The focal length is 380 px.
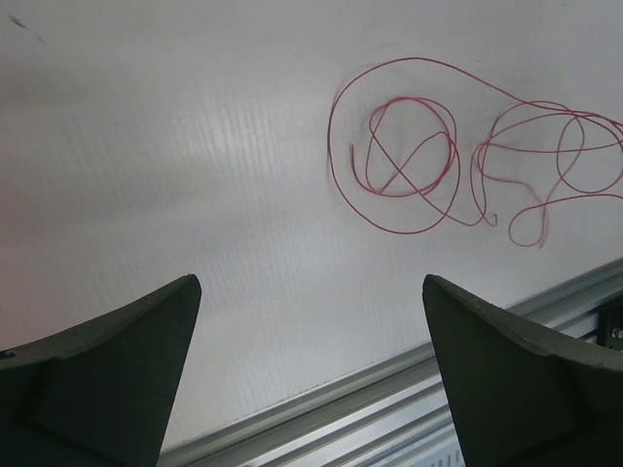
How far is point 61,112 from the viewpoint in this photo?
20.1 centimetres

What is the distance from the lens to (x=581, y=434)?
2.37 inches

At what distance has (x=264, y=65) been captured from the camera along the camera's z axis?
0.756 feet

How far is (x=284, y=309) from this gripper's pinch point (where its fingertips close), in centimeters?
13.3

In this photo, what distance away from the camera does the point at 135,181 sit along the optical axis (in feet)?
0.729

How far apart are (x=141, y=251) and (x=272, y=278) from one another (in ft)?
0.285

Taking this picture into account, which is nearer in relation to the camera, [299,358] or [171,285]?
[171,285]

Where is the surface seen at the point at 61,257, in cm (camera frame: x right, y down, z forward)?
(-13.7, 0.7, 21.9)

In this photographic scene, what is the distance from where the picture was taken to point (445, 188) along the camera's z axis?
0.298 m

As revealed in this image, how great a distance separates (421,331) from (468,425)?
0.772 feet

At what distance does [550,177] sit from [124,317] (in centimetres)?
36.7

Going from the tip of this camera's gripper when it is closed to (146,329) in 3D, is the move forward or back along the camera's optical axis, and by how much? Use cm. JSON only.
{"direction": "back", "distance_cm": 4.6}

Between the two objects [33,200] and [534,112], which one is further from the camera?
[534,112]

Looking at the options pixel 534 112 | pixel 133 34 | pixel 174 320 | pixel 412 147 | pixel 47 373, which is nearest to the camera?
pixel 47 373

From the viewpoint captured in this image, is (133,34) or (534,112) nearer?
(133,34)

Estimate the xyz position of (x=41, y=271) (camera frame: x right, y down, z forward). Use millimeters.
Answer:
(-147, 15, 217)

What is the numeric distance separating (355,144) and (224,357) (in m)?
0.177

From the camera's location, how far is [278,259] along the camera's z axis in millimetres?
266

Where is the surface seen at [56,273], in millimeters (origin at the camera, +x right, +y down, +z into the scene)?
(-140, 16, 220)

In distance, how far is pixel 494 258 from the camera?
0.335m

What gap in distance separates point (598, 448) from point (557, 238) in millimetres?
359

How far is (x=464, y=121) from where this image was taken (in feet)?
0.944

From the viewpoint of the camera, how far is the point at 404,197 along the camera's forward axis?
0.944 feet

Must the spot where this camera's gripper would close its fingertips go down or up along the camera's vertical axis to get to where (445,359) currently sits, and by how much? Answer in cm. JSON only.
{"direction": "down", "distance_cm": 2.0}

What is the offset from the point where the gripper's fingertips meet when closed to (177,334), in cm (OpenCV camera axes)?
(-3.9, 1.2, -2.3)

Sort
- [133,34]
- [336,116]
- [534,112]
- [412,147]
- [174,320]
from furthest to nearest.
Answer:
[534,112] → [412,147] → [336,116] → [133,34] → [174,320]

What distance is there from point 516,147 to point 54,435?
351mm
